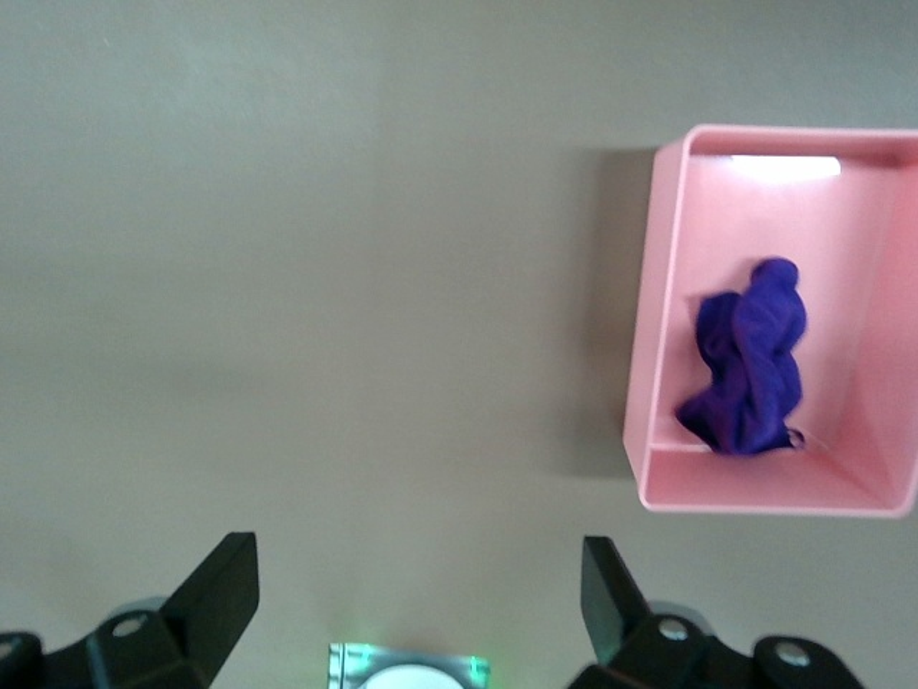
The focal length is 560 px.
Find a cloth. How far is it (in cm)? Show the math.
Pixel: (748, 333)
Opposite edges: (736, 454), (746, 291)
Span in the image = √((746 - 736)² + (454 - 291)²) = 163 px
True span ≈ 15.1 cm
Distance = focal length × true span / span in the image = 560 × 15.1 / 163 = 51.9 cm
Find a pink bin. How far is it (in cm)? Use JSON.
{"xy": [824, 200], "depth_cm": 50.7}
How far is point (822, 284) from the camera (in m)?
0.530
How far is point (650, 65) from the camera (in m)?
0.480
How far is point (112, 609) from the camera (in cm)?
66.8
